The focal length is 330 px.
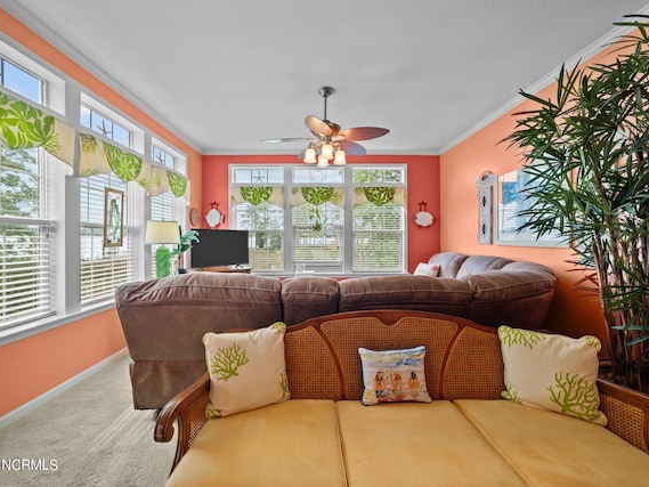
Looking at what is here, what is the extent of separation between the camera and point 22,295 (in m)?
2.32

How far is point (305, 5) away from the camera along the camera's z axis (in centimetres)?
207

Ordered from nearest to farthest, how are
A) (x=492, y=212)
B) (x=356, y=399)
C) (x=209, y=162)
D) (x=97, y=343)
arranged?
(x=356, y=399) → (x=97, y=343) → (x=492, y=212) → (x=209, y=162)

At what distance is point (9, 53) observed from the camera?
7.14 feet

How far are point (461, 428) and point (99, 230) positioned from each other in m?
3.35

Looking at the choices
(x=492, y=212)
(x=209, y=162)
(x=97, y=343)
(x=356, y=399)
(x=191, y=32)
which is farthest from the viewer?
(x=209, y=162)

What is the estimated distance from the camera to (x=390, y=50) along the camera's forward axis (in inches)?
101

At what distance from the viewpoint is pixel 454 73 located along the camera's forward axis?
116 inches

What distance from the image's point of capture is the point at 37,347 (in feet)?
7.59

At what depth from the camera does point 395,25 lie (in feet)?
7.47

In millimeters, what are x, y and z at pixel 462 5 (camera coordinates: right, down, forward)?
(874, -1512, 2084)

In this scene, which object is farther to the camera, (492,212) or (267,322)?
(492,212)

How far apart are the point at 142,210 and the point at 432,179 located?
445 cm

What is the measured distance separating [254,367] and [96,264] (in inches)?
94.6

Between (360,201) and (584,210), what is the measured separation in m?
4.15

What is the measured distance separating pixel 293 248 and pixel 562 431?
15.1 feet

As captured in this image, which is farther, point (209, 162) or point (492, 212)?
point (209, 162)

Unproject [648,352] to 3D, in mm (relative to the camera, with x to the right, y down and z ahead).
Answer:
(1557, 527, 1592)

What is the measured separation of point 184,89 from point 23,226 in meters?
1.85

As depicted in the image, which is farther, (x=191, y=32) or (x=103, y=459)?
(x=191, y=32)

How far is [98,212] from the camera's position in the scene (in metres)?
3.08

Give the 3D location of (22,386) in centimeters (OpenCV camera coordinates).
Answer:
(-205, 97, 219)

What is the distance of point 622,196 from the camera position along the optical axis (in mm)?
1518
